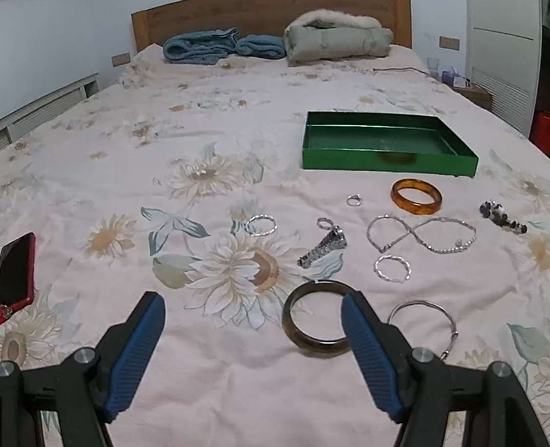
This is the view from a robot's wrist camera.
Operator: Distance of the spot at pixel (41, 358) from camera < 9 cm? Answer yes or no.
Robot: No
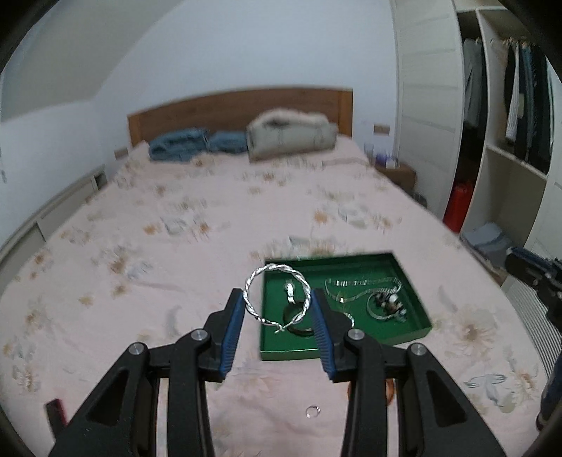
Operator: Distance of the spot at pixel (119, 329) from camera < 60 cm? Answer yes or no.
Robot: Yes
